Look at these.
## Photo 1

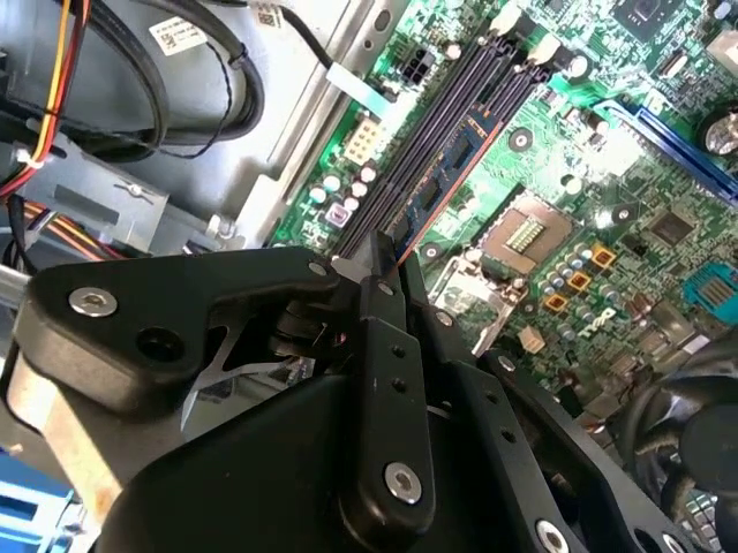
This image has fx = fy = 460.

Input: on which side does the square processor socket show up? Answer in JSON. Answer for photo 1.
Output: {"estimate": "right"}
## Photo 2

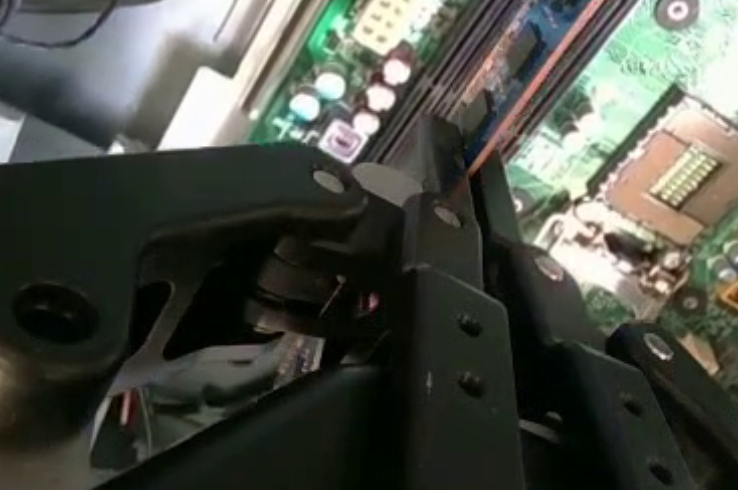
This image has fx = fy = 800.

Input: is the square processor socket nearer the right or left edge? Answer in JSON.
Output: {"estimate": "right"}
